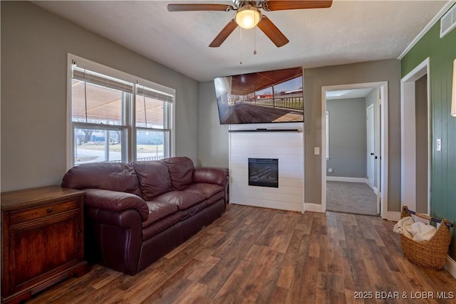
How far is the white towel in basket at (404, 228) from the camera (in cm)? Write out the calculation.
Edges: (409, 216), (409, 237)
Physical size ≈ 23.1 cm
Apparent size = 237 - 216 = 21 px
Focal length ≈ 210 px
Depth = focal length · physical size / apparent size = 210 · 23.1 / 21 = 231.0 cm
